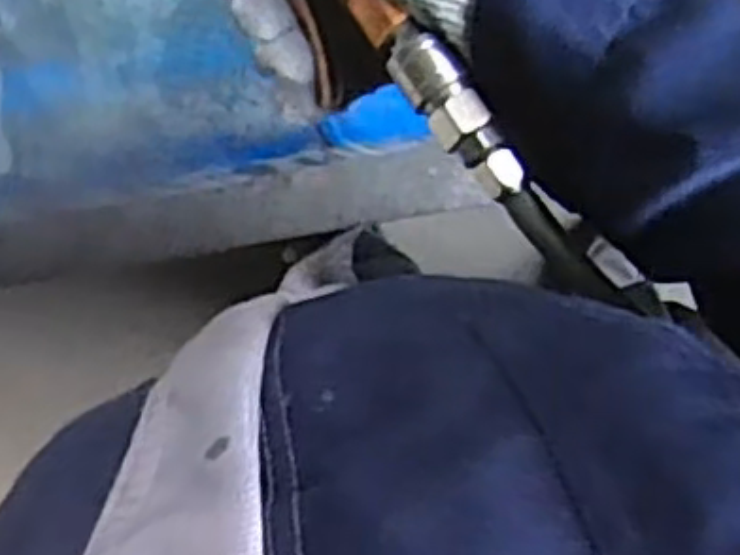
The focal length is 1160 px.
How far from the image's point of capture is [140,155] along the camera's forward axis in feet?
2.231

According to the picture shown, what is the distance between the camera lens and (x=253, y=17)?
0.421 metres

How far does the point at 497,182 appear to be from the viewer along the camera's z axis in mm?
389

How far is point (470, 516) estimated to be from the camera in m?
0.199

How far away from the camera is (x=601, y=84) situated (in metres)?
0.348

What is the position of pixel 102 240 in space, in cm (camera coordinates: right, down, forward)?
(-20.7, -3.1, 92.0)

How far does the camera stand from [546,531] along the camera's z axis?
7.74 inches

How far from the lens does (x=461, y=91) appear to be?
391mm

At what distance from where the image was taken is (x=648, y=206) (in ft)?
1.141

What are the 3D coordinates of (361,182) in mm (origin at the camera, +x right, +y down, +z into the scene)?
(-5, -74, 888)

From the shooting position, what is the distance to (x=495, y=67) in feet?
1.234

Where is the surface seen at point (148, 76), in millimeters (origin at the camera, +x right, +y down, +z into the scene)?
(-124, -114, 654)
